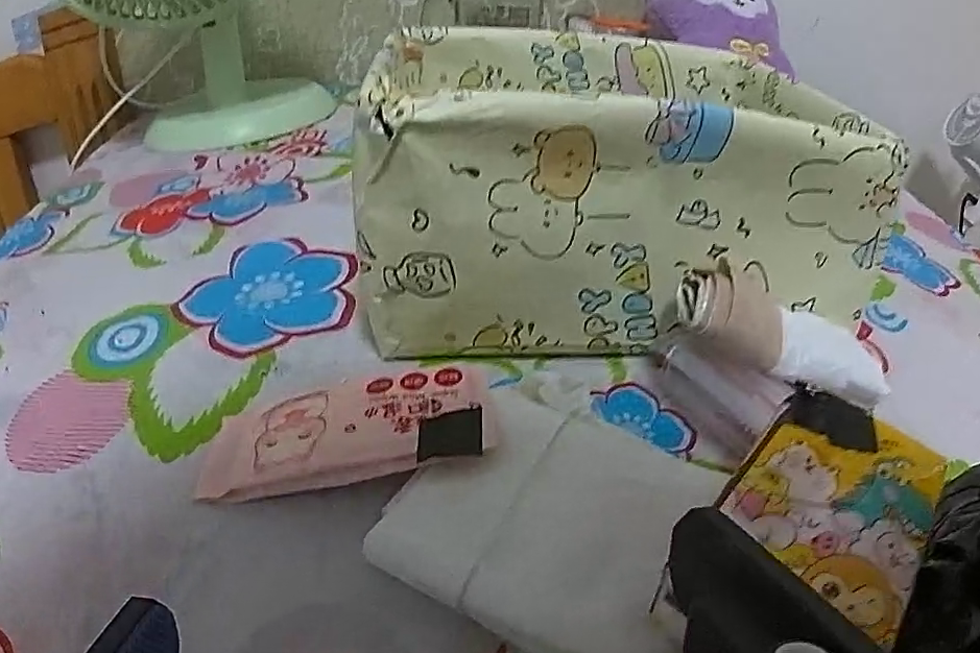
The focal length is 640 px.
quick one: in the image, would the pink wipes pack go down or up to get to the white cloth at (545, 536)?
Down.
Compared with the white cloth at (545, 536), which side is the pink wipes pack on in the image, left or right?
Left.
